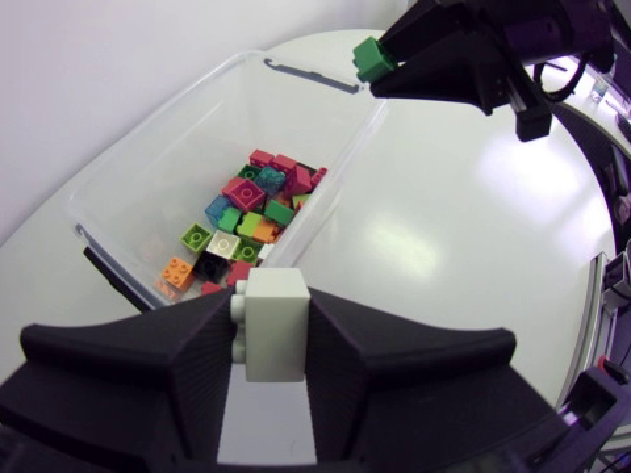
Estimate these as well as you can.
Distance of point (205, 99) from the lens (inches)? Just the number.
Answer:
11.1
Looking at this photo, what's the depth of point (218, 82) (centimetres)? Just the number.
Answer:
28.7
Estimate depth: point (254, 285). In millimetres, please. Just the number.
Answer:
95
